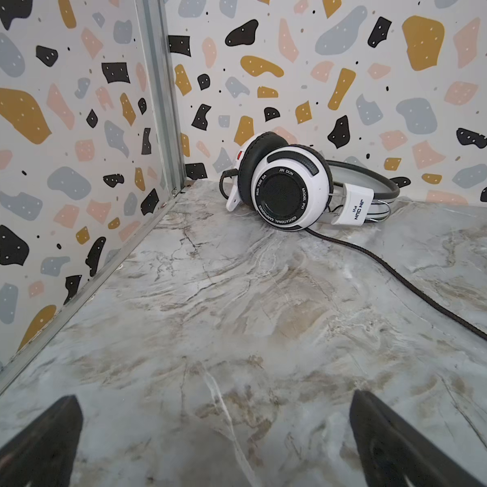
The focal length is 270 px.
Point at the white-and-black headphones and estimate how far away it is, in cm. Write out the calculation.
Location: (283, 178)
Edge pixels: (235, 165), (380, 221)
Apparent size = sqrt((380 - 235)^2 + (221 - 165)^2) = 155 px
Actual size ≈ 19.7 cm
Distance from the camera = focal length * actual size / apparent size = 270 * 19.7 / 155 = 34.3 cm
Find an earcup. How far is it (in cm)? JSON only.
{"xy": [269, 141], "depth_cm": 35.7}
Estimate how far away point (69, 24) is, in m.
0.31
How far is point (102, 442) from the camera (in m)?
0.19
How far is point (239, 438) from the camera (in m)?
0.19
